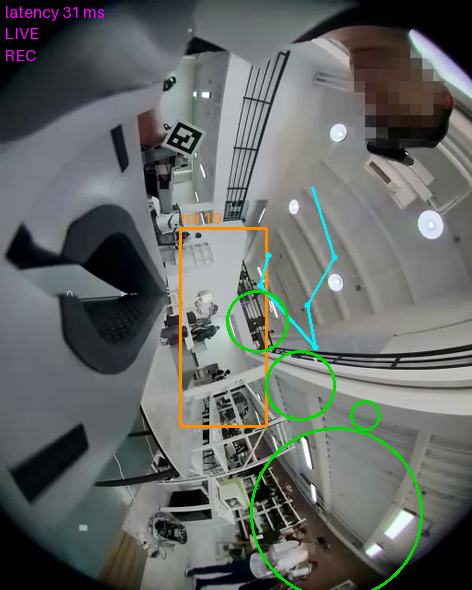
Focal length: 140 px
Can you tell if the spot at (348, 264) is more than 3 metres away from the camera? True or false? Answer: True
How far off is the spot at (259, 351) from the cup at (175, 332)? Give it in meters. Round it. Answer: 4.6 metres
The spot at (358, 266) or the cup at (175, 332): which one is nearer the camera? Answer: The cup at (175, 332)
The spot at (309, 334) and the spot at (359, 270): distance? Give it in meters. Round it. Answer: 3.2 metres
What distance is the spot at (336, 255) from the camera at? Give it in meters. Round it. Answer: 4.6 metres
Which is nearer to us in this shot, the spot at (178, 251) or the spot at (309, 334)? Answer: The spot at (178, 251)
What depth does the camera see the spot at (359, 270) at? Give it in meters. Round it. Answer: 3.7 metres
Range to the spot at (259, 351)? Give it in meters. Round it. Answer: 4.9 metres
